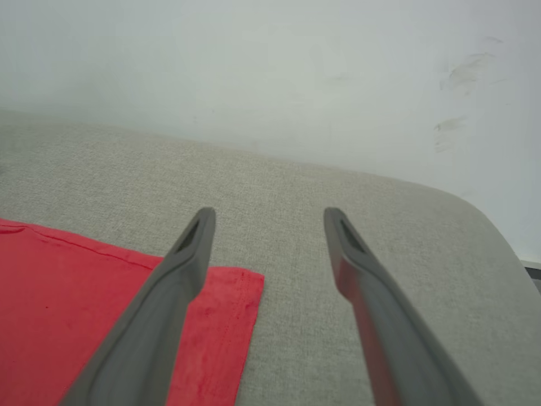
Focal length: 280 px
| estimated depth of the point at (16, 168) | 28.3 cm |
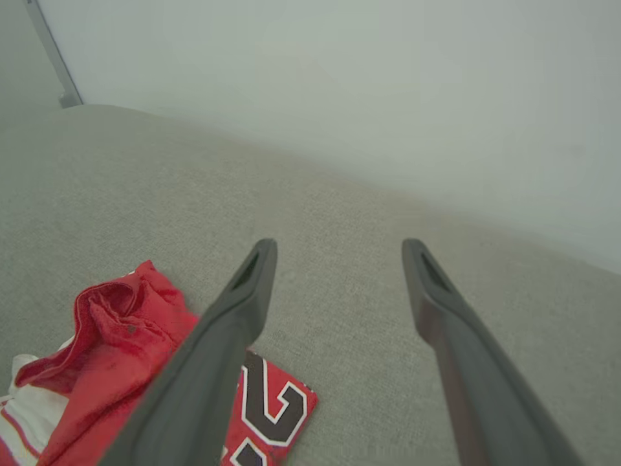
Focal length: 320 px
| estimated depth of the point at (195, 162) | 48.7 cm |
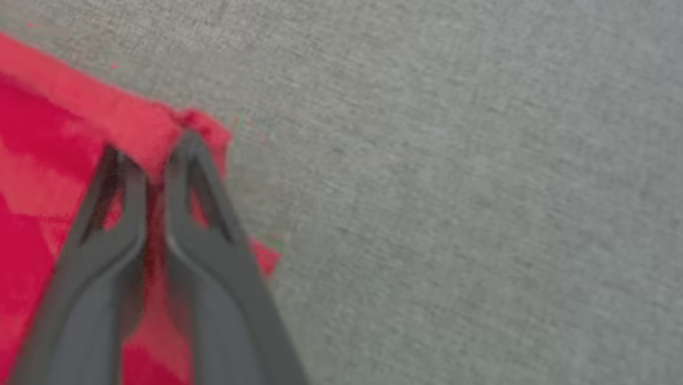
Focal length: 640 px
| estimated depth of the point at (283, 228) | 17.4 cm |
